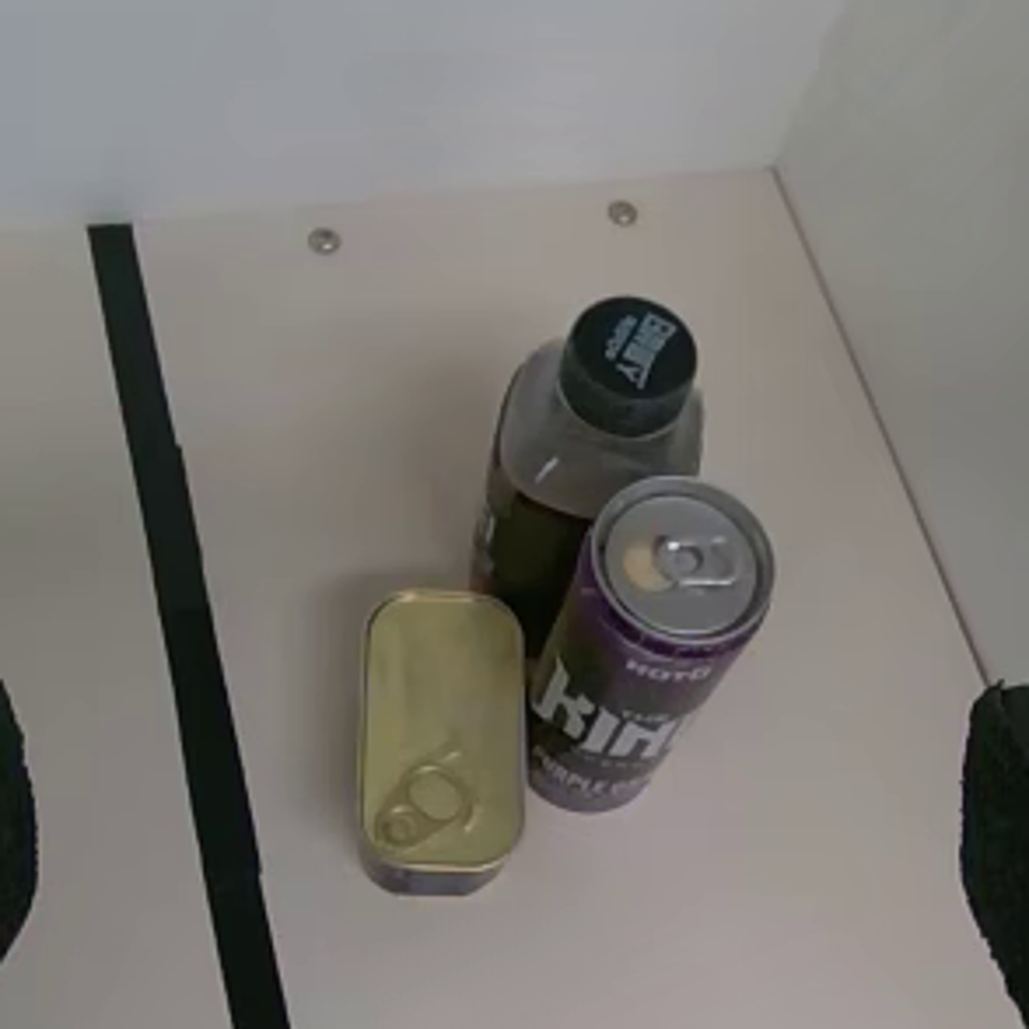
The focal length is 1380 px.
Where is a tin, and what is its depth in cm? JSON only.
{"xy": [435, 736], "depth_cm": 47.1}
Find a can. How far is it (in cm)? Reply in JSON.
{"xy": [649, 652], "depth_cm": 39.4}
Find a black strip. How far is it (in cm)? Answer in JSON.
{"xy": [225, 841], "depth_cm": 48.8}
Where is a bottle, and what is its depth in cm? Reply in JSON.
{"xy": [572, 474], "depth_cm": 43.0}
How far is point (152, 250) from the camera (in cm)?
58.7
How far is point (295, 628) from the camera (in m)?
0.53
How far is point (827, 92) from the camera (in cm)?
62.2
